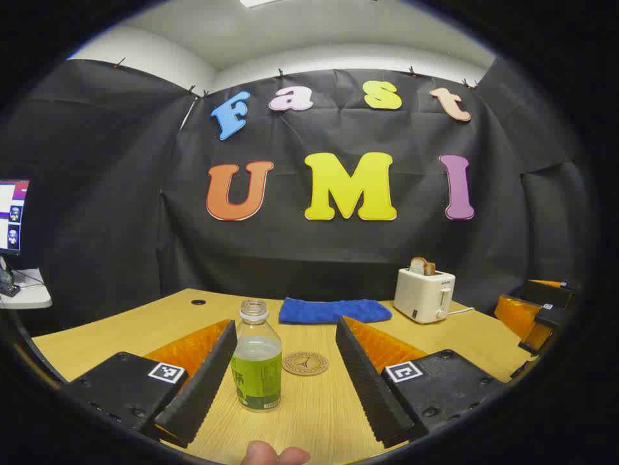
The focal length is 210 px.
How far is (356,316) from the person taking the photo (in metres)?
0.540

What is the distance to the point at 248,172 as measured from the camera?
81.8cm

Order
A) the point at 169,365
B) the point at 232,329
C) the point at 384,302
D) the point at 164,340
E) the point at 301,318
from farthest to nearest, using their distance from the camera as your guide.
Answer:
the point at 384,302 > the point at 301,318 > the point at 164,340 > the point at 232,329 > the point at 169,365

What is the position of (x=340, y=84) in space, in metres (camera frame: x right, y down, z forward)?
(0.200, -0.904, 0.838)

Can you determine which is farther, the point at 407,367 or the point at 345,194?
the point at 345,194

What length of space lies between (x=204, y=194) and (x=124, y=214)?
0.383 metres

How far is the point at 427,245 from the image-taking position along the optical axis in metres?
0.686

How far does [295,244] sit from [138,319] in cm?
59.6

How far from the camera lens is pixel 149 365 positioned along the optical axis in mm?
53

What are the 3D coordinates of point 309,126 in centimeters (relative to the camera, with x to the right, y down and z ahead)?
(1.4, -53.6, 81.5)

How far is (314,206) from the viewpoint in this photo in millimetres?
750

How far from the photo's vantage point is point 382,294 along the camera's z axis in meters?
0.693

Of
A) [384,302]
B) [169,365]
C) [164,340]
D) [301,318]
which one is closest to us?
[169,365]

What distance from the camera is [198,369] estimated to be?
0.067 m

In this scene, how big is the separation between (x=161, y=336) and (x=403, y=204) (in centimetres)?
88.9

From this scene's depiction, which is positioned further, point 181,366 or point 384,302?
point 384,302

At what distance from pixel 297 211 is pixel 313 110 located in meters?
0.581

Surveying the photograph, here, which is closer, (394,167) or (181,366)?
(181,366)

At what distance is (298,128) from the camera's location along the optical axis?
0.822 meters

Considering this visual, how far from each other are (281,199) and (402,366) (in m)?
0.749

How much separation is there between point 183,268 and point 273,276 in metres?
0.424

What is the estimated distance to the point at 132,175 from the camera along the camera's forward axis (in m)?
0.615

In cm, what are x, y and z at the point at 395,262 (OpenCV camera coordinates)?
(31.3, 12.0, 69.4)
